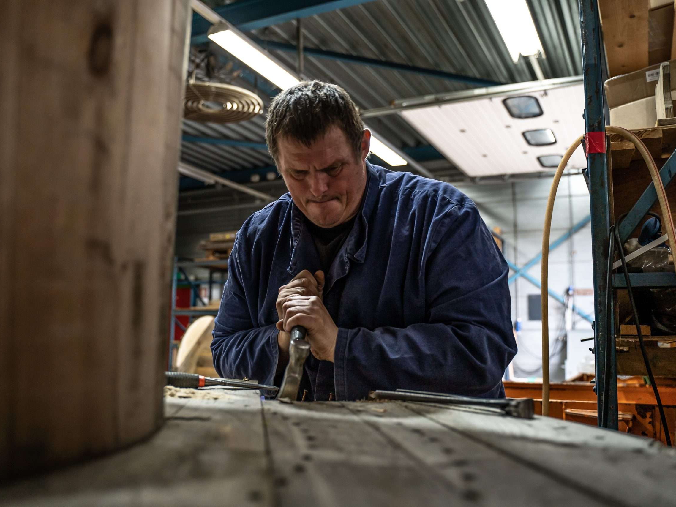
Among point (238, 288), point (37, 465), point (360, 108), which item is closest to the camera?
point (37, 465)

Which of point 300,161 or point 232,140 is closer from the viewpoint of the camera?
point 300,161

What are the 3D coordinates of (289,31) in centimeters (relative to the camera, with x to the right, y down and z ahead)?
(-59, -268, 660)

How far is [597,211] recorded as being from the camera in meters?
2.29

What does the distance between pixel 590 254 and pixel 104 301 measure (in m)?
10.4

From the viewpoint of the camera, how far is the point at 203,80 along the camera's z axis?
7.50 meters

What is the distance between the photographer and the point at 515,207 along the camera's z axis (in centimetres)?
1069

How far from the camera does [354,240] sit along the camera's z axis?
5.84 feet

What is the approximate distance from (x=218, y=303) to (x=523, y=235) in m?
5.89

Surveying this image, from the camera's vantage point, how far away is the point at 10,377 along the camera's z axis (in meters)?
0.52

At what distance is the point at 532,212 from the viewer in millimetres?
10566

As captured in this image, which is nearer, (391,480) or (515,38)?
(391,480)

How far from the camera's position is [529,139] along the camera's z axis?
23.9 ft

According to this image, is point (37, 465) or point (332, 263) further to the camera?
point (332, 263)

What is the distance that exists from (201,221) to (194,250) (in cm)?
74

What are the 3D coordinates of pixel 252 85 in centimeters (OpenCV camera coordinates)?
(-117, -230, 746)

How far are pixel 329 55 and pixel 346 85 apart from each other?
1394mm

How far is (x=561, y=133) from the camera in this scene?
22.6 feet

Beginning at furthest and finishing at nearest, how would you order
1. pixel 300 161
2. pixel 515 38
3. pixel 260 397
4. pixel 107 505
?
pixel 515 38 → pixel 300 161 → pixel 260 397 → pixel 107 505

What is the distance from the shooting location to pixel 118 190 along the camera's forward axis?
23.3 inches

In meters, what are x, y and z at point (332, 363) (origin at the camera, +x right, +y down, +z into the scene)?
(-0.02, 0.34, 1.70)

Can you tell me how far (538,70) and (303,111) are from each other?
5148 mm

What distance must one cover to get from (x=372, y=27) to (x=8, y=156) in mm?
6420
